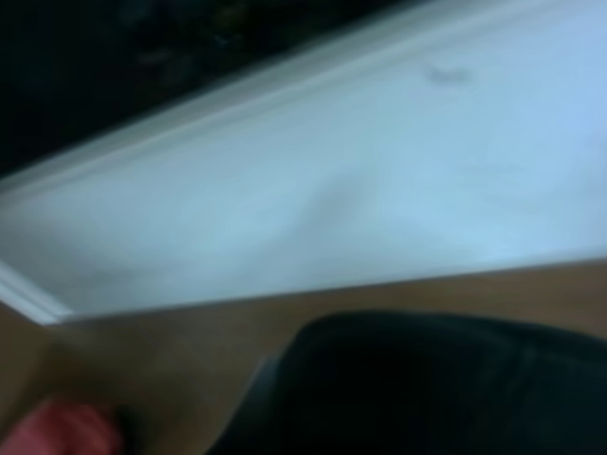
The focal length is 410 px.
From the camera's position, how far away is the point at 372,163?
0.52m

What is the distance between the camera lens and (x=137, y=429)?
2.307 feet

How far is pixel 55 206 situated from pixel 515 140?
2.354ft

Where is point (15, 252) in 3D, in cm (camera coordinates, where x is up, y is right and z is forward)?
(-5.2, -61.1, 84.7)

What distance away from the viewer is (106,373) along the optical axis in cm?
83.1

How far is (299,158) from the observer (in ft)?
1.75

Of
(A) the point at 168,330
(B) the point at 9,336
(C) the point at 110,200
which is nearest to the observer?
(C) the point at 110,200

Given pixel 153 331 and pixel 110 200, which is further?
pixel 153 331

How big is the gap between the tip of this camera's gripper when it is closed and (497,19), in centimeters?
40.4

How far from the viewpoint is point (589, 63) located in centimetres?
39.0

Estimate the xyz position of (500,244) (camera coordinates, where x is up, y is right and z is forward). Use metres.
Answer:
(-0.024, 0.278, 0.586)

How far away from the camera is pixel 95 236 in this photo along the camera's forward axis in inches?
29.65

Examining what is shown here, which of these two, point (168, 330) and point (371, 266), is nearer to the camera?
point (371, 266)

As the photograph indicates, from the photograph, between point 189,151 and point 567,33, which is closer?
point 567,33

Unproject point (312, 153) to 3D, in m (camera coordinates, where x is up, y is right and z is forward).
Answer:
(0.094, 0.012, 0.523)

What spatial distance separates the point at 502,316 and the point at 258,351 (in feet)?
1.27

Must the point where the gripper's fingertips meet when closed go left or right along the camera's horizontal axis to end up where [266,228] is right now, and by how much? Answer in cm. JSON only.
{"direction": "left", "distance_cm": 5.6}

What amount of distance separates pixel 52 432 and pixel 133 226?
33.6 cm

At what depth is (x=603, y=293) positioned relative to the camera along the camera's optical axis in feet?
1.74

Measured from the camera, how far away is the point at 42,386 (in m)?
0.90

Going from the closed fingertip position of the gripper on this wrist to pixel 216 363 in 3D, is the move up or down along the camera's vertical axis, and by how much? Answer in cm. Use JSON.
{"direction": "down", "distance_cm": 20.8}

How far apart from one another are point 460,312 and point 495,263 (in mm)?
94

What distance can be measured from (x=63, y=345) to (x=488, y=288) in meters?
0.94

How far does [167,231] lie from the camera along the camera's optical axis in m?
0.70

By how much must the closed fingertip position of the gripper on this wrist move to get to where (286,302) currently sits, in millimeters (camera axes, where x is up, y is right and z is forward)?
(-103, -29, 657)

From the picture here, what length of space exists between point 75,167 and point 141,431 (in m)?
0.46

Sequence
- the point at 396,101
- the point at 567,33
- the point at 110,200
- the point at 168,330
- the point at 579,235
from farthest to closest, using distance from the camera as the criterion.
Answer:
1. the point at 168,330
2. the point at 110,200
3. the point at 579,235
4. the point at 396,101
5. the point at 567,33
